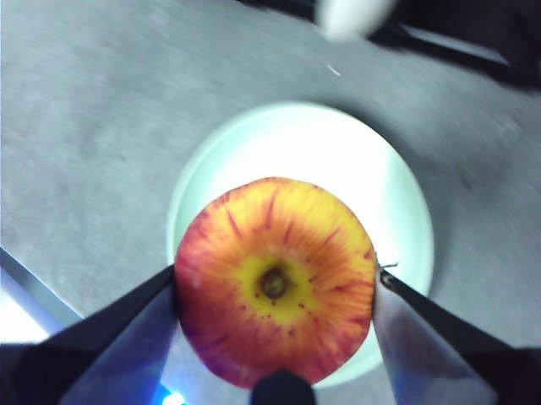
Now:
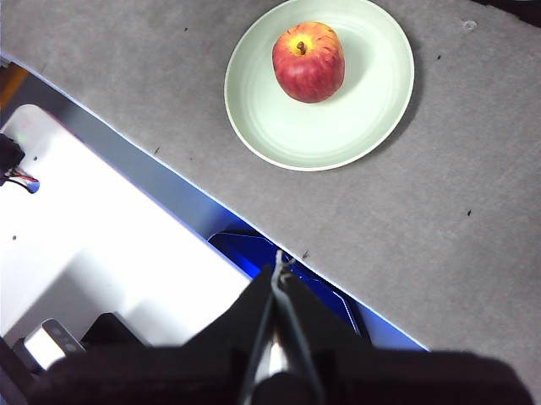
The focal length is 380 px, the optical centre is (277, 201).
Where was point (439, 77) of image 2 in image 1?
[470, 218]
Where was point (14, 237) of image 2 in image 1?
out of view
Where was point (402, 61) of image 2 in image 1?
[408, 205]
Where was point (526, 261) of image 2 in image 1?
out of view
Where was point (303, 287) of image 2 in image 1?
on the gripper
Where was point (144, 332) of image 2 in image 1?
out of view
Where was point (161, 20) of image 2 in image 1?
[93, 148]
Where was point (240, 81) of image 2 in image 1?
hidden
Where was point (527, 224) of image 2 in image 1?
out of view
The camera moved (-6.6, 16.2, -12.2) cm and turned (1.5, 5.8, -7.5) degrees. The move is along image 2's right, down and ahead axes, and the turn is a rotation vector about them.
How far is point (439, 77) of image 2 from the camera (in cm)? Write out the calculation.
Same point in image 1: (470, 218)
Lens distortion: small
Without the rotation = (470, 218) rotated by (-1.5, -5.8, 7.5) degrees = (420, 249)
Parallax in y = 249 − 77 = 172 px
Pixels from centre = 249 − 201 = 48 px
Depth = (focal length × move down − pixels from centre × move ahead) ÷ parallax = (380 × 16.2 − 48 × (-12.2)) ÷ 172 = (6156 − (-585.6)) ÷ 172 = 6741.6 ÷ 172 = 39.2 cm
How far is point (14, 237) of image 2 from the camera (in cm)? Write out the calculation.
Same point in image 1: out of view, so can't triangulate
Estimated depth ≈ 48.1 cm
